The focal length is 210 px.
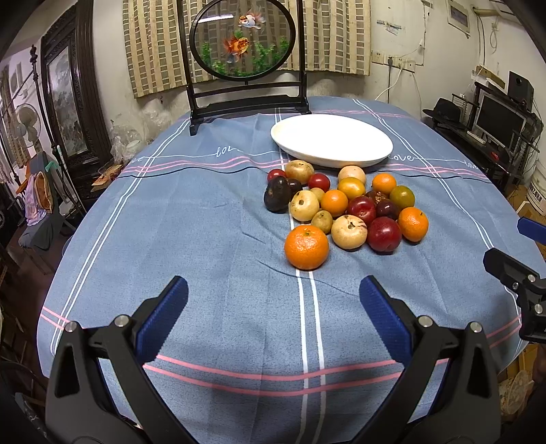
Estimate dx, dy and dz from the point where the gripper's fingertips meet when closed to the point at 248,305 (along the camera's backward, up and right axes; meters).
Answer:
(-0.056, -0.050, -0.023)

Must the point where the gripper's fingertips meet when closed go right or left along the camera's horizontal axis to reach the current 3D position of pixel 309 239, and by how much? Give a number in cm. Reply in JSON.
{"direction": "right", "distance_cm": 3.6}

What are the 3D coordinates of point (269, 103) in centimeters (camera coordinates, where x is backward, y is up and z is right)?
(-57.8, 34.5, -1.2)

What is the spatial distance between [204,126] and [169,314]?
0.588m

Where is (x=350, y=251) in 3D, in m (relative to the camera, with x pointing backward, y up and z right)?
(-0.227, -0.040, 0.089)

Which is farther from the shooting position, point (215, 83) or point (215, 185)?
point (215, 83)

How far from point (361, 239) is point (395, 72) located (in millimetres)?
1392

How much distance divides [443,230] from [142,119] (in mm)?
1645

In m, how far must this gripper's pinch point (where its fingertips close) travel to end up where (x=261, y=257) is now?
0.097

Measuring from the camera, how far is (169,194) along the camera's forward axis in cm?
32.5

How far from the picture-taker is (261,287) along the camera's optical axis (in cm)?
20.0

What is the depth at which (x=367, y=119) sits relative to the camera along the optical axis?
1.740ft

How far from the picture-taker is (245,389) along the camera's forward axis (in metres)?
0.119

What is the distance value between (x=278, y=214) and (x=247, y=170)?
118 millimetres

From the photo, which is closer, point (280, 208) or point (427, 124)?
point (280, 208)

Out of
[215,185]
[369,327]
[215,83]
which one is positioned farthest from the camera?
[215,83]

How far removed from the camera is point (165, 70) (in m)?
0.900

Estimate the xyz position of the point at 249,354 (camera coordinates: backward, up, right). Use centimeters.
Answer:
(-14.7, -11.5, -1.9)

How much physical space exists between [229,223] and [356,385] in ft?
0.756

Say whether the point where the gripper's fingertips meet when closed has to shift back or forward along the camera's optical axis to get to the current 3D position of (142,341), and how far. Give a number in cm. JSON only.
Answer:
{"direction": "back", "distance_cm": 7.4}

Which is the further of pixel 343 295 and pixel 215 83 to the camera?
pixel 215 83

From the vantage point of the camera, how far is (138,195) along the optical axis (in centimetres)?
32.8

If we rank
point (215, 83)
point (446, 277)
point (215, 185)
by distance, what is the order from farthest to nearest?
point (215, 83) > point (215, 185) > point (446, 277)

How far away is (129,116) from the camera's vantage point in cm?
112.5

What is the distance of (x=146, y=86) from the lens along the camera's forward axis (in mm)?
959

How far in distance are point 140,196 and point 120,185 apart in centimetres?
8.2

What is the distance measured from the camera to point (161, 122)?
3.861ft
